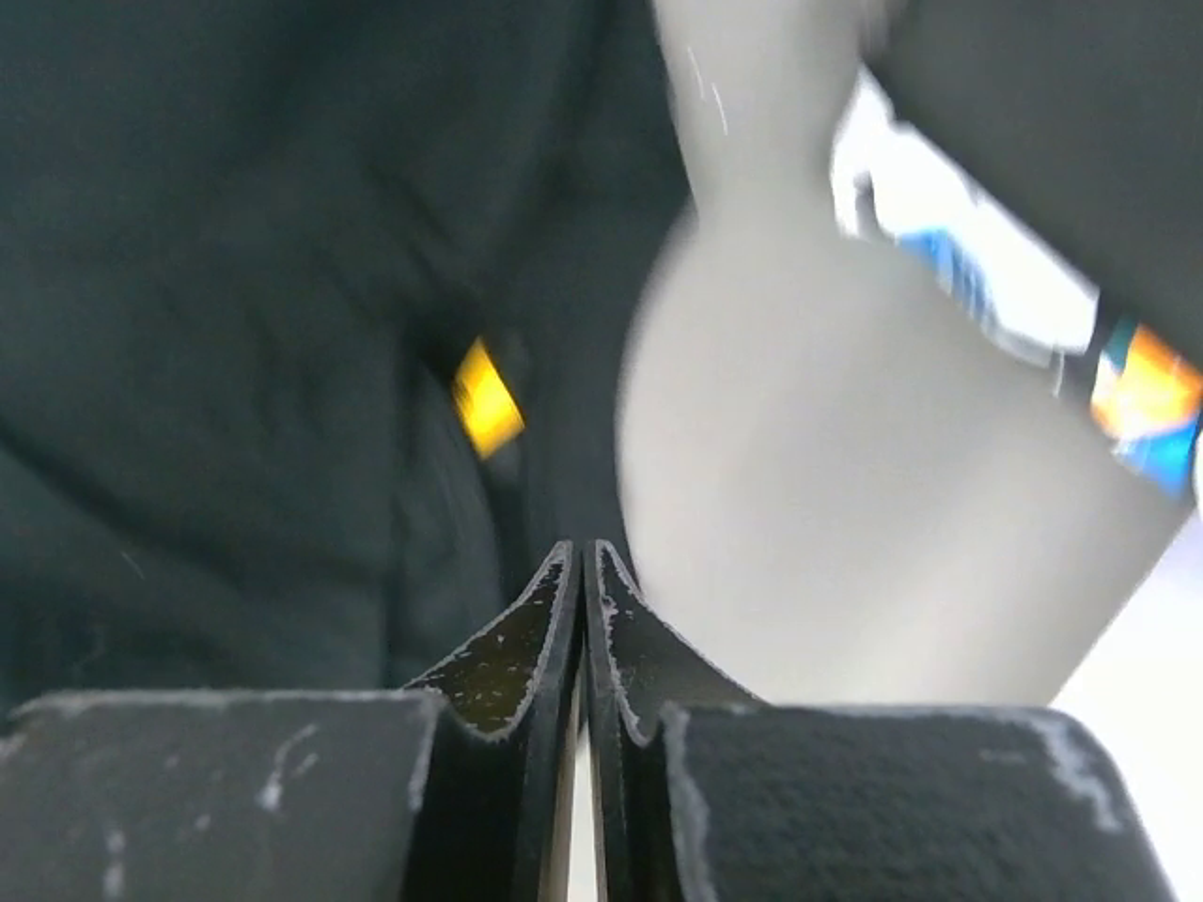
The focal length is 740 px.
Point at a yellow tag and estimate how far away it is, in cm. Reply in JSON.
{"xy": [491, 418], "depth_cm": 22.3}
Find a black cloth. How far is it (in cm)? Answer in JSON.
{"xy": [273, 205], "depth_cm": 19.5}
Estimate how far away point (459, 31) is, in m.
0.189
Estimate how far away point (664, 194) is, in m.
0.210
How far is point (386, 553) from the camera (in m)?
0.233
